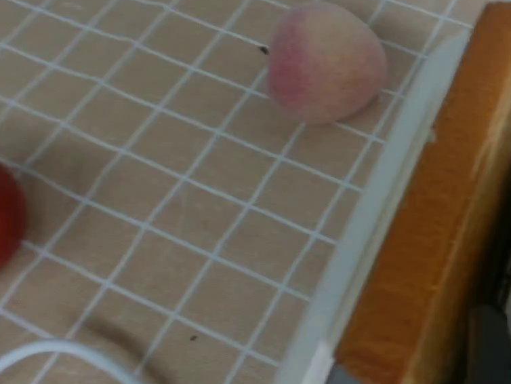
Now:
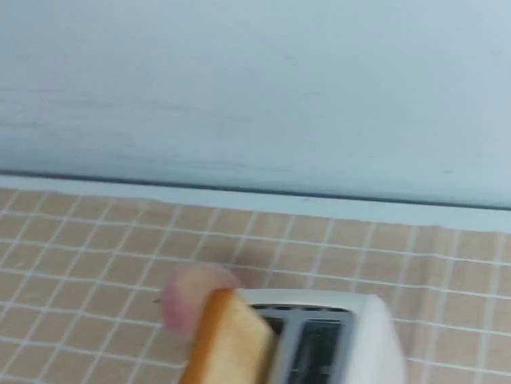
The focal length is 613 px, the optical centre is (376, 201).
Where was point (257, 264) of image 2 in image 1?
[405, 42]
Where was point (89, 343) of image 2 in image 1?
[145, 90]
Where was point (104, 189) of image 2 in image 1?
out of view
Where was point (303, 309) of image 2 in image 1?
out of view
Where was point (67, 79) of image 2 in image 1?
out of view
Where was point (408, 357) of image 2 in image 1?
out of view
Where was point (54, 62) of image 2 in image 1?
out of view
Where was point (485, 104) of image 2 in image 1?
out of view
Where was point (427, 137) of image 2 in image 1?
out of view
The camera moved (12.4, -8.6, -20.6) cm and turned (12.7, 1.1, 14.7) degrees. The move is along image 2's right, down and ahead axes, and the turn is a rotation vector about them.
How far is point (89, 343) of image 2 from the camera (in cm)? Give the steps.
In image 1: (145, 90)
Lens distortion: small
With the camera's turn undone = (145, 90) rotated by (-12.7, -1.1, -14.7) degrees = (129, 289)
Parallax in y = 289 - 343 = -54 px
Pixels from centre = 289 - 201 = 88 px
Depth = (focal length * move down - pixels from centre * move ahead) / parallax = (613 * (-8.6) - 88 * (-20.6)) / (-54) = (-5271.8 - (-1812.8)) / (-54) = -3459 / (-54) = 64.1 cm
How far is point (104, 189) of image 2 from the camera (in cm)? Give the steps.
In image 1: out of view, so can't triangulate
Depth ≈ 79.7 cm
